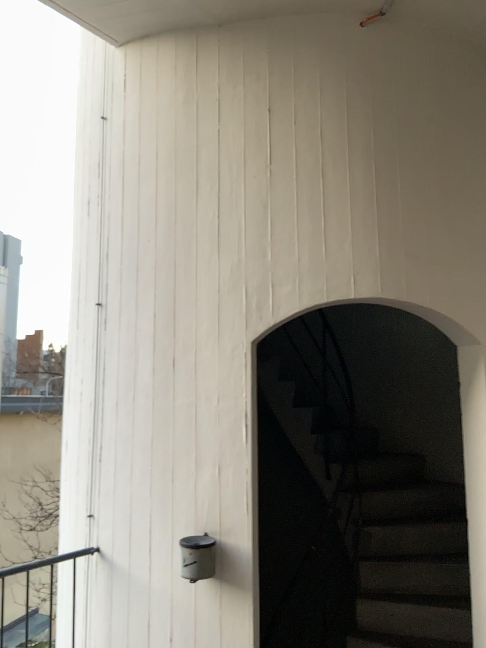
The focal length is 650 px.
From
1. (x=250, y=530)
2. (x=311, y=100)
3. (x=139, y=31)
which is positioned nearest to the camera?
(x=250, y=530)

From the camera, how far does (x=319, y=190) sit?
2.92m

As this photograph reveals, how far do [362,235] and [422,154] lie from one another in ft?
1.74

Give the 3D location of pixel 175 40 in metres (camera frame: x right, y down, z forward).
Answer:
(-0.34, -1.43, 3.19)

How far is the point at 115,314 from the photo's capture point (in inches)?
129

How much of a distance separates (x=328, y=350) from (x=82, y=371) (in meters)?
1.87

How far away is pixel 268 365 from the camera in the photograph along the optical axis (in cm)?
467

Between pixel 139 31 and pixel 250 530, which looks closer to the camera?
pixel 250 530

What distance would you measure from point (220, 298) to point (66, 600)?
1.69 m

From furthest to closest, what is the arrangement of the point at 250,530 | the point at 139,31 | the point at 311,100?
the point at 139,31, the point at 311,100, the point at 250,530

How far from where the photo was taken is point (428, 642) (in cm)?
377

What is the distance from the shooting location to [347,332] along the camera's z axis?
4.85 meters

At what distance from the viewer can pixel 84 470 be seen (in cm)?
328

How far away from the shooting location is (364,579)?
413 centimetres

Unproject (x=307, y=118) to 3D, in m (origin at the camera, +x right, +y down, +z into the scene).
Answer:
(0.30, -0.96, 2.97)

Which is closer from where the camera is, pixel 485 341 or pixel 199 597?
pixel 199 597

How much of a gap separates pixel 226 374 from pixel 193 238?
66 centimetres

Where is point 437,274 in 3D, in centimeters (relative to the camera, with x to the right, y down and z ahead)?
(90, -23, 298)

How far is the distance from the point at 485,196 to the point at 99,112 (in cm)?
210

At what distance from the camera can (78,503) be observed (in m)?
3.27

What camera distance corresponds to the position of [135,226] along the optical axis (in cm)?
322

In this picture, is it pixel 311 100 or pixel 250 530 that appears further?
pixel 311 100

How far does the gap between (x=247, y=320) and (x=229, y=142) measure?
2.82 feet
